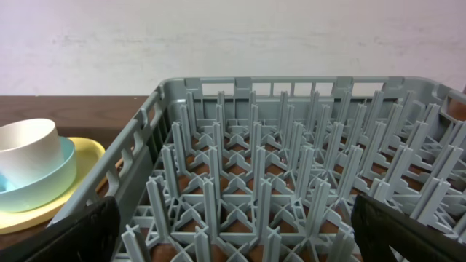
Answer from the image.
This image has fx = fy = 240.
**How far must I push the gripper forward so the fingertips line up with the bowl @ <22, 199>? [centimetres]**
14.5

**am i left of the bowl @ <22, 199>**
no

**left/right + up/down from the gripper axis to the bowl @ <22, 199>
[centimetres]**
left by 24.9, then down by 11.9

